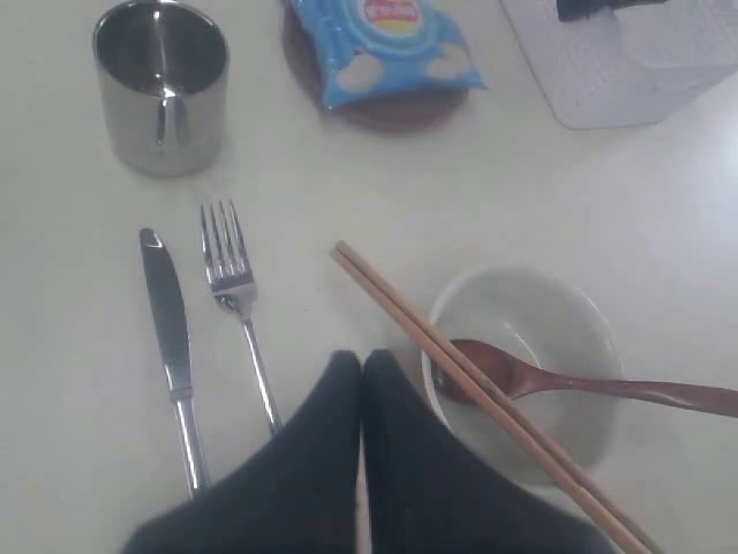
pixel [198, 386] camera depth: 31.0 cm
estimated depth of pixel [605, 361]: 34.0 cm
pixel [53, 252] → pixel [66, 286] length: 2.2 cm
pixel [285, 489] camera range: 6.5 cm
